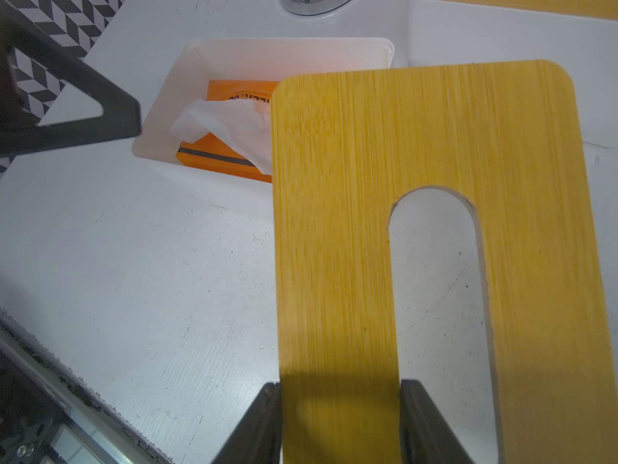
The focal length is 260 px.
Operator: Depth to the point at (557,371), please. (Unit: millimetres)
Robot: Roughly 84 millimetres from the viewpoint.
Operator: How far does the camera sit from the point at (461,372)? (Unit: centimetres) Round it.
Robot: 19 centimetres or so.
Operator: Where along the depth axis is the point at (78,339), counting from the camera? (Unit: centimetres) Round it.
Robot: The point at (78,339) sits about 31 centimetres away.
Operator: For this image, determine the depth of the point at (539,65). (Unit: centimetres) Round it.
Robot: Somewhere near 10 centimetres.
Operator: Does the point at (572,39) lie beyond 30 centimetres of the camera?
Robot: no
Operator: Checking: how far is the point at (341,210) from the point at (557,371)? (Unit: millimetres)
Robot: They're about 93 millimetres apart.
